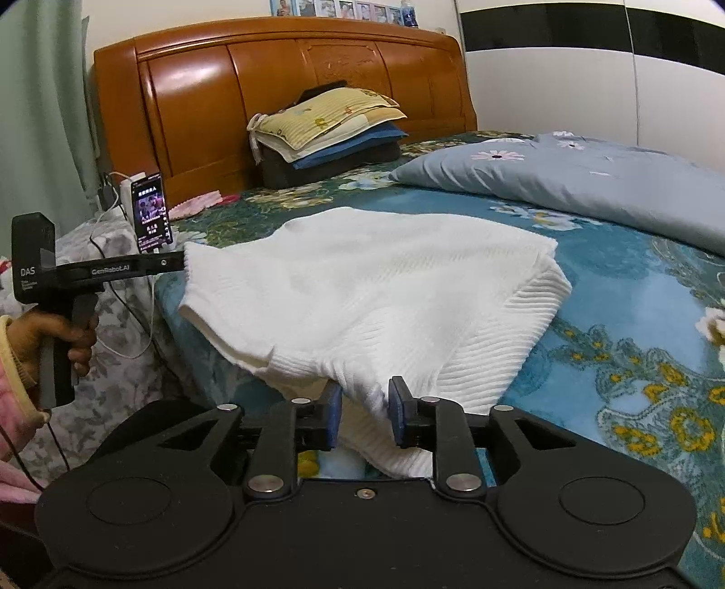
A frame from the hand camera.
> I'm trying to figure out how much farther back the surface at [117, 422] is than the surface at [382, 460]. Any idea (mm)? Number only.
389
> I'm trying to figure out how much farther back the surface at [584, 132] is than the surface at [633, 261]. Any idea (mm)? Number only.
1073
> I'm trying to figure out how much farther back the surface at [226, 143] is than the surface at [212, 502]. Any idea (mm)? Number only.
816
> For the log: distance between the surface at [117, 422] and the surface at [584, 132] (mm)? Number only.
2226
